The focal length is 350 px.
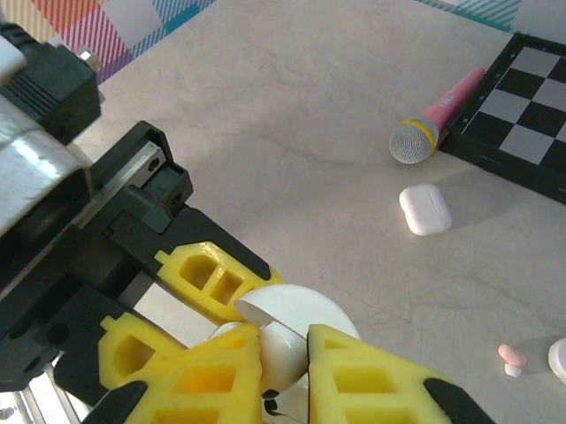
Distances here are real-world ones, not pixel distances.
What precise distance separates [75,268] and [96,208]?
20mm

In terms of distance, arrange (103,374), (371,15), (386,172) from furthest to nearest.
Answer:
1. (371,15)
2. (386,172)
3. (103,374)

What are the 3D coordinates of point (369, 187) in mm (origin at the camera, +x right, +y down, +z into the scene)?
(109, -31, 420)

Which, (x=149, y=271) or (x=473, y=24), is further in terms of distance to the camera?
(x=473, y=24)

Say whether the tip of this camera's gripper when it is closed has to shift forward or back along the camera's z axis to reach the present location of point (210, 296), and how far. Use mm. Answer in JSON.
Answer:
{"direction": "forward", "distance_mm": 23}

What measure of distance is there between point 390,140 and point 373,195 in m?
0.07

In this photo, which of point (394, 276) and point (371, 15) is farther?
point (371, 15)

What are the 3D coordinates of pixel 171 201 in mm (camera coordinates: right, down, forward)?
(-47, -5, 150)

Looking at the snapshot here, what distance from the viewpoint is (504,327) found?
1.063 feet

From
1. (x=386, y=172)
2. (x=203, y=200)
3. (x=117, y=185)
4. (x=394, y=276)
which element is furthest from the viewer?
(x=203, y=200)

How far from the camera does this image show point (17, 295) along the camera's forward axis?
0.10 metres

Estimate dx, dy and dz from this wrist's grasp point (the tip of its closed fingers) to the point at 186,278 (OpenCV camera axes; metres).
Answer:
(-0.032, -0.013, 0.022)

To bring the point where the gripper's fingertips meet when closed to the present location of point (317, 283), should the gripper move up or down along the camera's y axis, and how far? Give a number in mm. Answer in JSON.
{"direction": "down", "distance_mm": 41}

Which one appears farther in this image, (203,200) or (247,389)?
(203,200)

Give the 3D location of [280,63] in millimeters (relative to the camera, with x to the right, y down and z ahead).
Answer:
(3, -240, 555)

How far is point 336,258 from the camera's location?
38.6 centimetres

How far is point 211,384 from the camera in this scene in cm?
7.2

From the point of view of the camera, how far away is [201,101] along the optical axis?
0.55 m

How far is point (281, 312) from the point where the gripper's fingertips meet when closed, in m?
0.01

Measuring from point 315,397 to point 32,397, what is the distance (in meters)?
0.45

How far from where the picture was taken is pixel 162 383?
63 mm

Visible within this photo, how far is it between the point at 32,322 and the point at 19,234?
0.157 feet

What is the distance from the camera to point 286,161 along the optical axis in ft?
1.51

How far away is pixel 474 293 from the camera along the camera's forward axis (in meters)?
0.34

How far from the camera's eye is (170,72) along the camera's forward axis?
0.59m

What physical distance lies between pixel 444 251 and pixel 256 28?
19.27 inches

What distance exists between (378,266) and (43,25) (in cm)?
63.5
